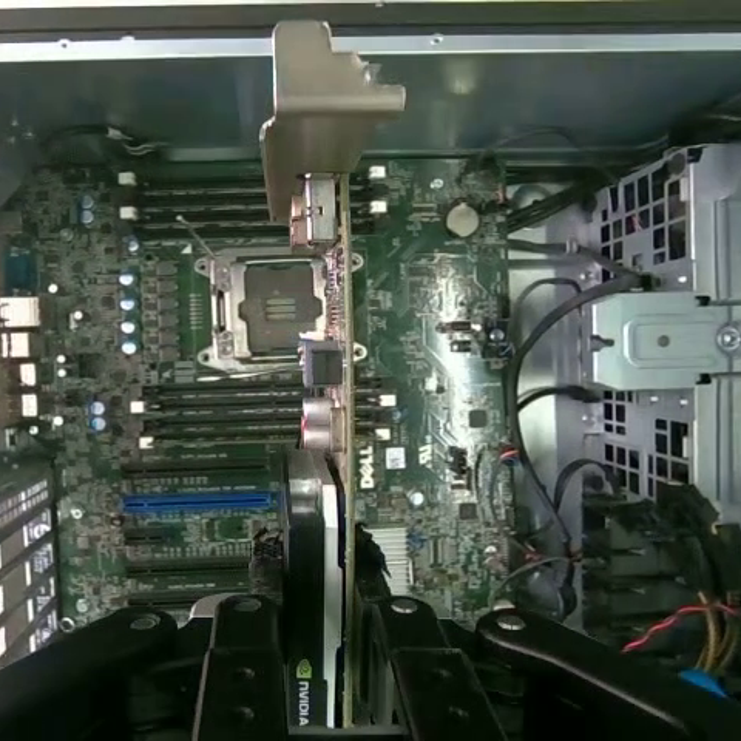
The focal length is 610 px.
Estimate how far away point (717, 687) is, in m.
0.299
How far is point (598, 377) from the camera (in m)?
0.300
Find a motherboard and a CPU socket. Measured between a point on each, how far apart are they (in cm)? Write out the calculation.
Motherboard: pixel (181, 300), depth: about 37.1 cm
CPU socket: pixel (269, 292), depth: about 37.2 cm
Difference across the image: about 5.4 cm
Depth difference = 37.2 - 37.1 = 0.1 cm
Distance = sqrt(difference across the image^2 + depth difference^2) = sqrt(5.4^2 + 0.1^2) = 5.4 cm
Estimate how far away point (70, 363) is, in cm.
36.9
